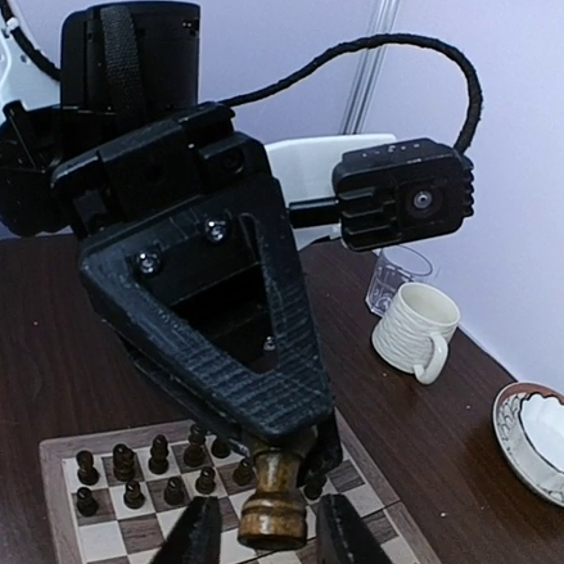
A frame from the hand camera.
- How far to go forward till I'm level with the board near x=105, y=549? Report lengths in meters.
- 0.098 meters.
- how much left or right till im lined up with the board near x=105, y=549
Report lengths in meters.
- 0.114 meters to the left, approximately.
